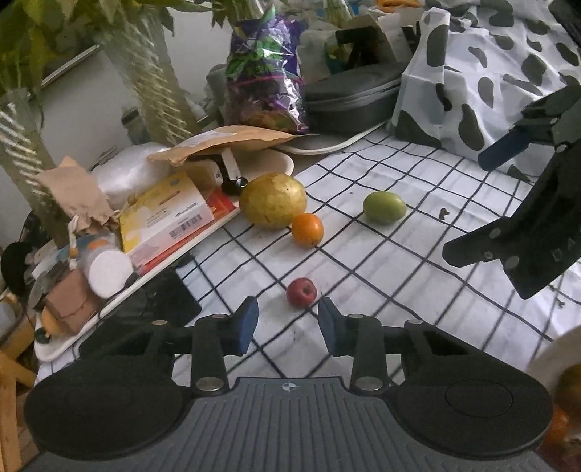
The small red fruit at <301, 292> has a width of 2 cm.
The real width of the orange is roughly 3 cm.
From the lens, the big yellow fruit at <272, 200> is about 24 cm away.
The nearer to the camera, of the orange and the checked cloth, is the checked cloth.
Checking the green fruit at <384, 207> against the small red fruit at <301, 292>, the farther from the camera turns out to be the green fruit.
